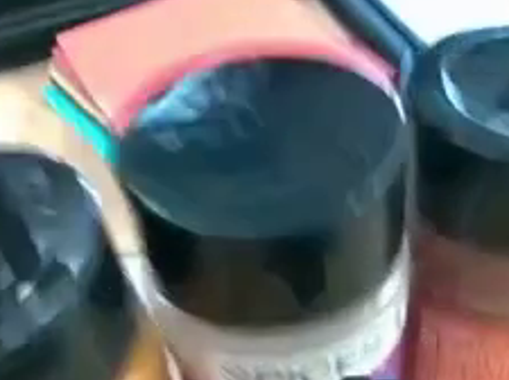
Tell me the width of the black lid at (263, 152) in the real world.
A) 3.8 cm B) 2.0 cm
A

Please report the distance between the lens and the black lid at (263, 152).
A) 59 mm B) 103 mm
B

